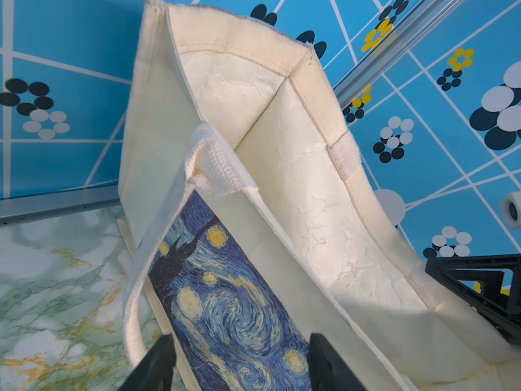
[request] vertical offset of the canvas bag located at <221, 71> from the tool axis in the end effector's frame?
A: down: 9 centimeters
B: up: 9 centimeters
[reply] B
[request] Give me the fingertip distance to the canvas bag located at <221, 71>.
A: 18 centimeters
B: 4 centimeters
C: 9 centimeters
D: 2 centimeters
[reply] A
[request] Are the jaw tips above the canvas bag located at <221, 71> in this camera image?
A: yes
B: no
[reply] B
